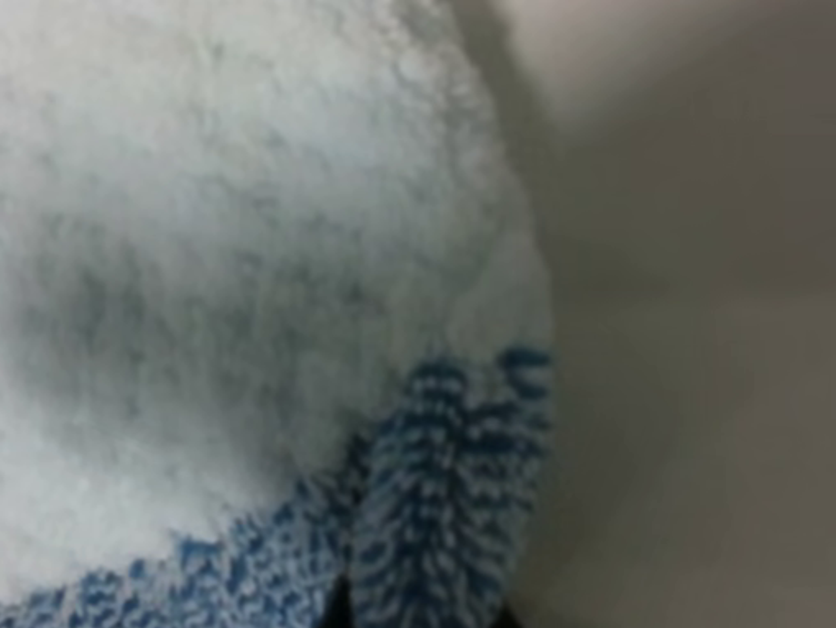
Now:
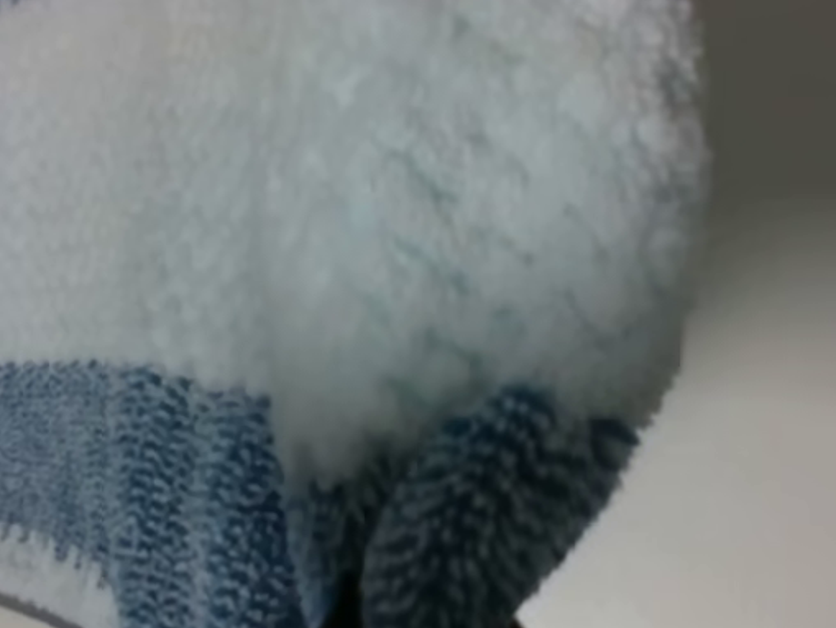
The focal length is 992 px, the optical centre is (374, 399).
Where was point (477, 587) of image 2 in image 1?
on the gripper
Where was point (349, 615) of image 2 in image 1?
on the gripper
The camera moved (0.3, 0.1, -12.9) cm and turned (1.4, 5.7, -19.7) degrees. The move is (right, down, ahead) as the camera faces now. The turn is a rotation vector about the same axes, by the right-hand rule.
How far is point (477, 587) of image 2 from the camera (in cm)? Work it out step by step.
Match in image 1: it moves with the camera, so can't triangulate
Depth by eye ≈ 10.2 cm
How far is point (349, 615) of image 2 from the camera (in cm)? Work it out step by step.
Match in image 1: it moves with the camera, so can't triangulate
Depth by eye ≈ 10.6 cm
